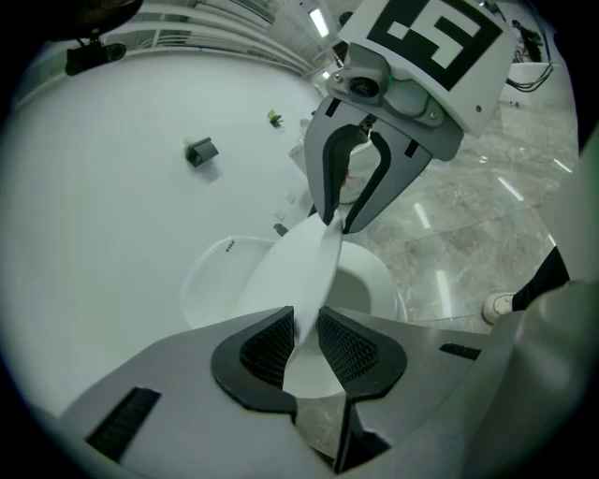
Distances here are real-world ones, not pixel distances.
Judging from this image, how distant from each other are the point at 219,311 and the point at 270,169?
1173mm

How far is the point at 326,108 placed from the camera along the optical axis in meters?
0.09

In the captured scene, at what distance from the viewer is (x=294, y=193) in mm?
1370

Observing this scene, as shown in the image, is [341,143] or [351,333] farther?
[341,143]

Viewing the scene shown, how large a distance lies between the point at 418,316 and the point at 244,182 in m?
1.26

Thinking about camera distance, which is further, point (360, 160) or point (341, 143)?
point (360, 160)

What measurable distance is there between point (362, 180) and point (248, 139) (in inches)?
41.64

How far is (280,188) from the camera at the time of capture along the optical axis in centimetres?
123.5

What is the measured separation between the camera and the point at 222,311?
0.37 metres

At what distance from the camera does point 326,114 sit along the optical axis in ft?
0.31

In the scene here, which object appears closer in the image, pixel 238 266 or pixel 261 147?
pixel 238 266

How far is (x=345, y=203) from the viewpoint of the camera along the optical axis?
50.65 inches

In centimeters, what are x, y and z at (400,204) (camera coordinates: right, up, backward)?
(65.7, 22.6, -84.1)

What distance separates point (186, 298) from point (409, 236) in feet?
3.27

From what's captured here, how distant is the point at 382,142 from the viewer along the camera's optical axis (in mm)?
86

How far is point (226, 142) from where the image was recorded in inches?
35.25

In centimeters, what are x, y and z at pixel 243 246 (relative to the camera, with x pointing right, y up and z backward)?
(-22.3, -3.3, -50.9)
